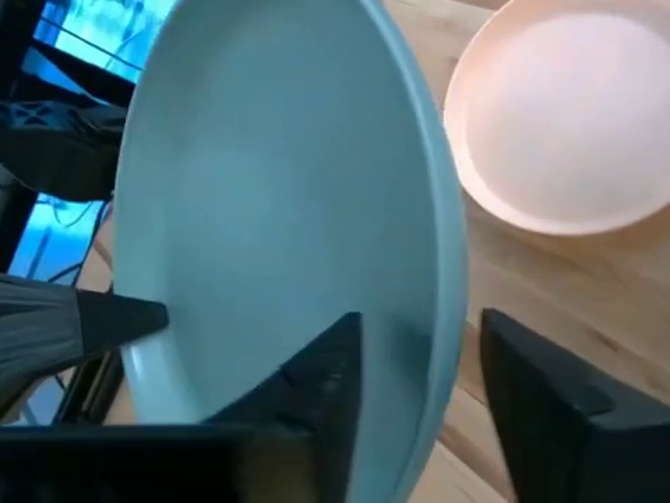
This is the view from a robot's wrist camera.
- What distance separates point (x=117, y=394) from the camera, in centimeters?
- 59.4 centimeters
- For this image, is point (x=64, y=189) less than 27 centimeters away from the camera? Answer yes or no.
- no
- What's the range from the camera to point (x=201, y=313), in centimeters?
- 20.5 centimeters
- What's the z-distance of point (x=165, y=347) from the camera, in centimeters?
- 21.9 centimeters
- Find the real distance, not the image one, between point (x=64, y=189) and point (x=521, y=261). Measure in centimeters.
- 41.7 centimeters
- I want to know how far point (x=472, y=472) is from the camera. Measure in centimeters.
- 31.5 centimeters
